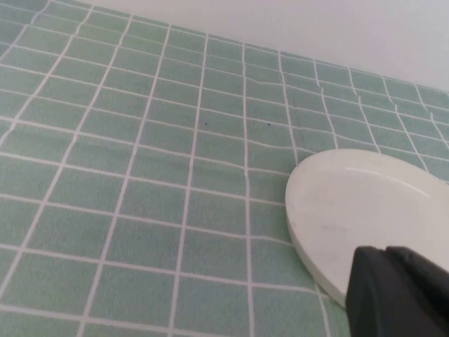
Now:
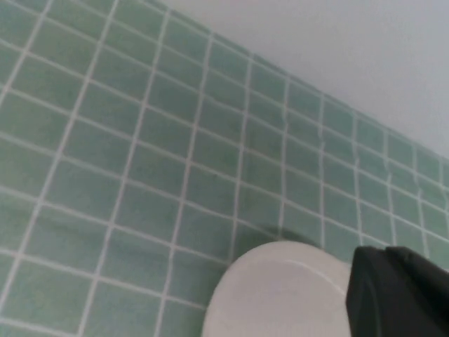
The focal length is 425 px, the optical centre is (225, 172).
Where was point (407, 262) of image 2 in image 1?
on the gripper
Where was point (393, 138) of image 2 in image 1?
[425, 89]
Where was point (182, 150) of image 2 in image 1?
[237, 111]
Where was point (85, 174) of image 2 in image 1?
[166, 129]
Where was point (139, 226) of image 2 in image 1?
[214, 157]
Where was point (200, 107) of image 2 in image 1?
[245, 85]
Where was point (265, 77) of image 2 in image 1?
[294, 63]
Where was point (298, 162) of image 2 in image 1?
[340, 111]
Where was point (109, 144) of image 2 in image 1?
[179, 111]
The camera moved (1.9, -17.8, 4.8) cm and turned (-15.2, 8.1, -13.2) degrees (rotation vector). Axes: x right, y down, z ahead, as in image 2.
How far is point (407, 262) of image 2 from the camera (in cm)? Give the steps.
Match in image 1: it moves with the camera, so can't triangulate
Depth by eye ≈ 10.3 cm
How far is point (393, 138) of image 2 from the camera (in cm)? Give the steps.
Match in image 1: (425, 89)
Lens distortion: small
With the camera's turn undone = (425, 89) rotated by (15.2, -8.1, 13.2) degrees = (394, 16)
Shift in y = 16 − 138 = -122 px
Pixels from centre = 16 − 172 = -156 px
Depth = (focal length × move down − pixels from centre × move ahead) / shift = (425 × (-17.8) − (-156) × 4.8) / (-122) = (-7565 − (-748.8)) / (-122) = -6816.2 / (-122) = 55.9 cm
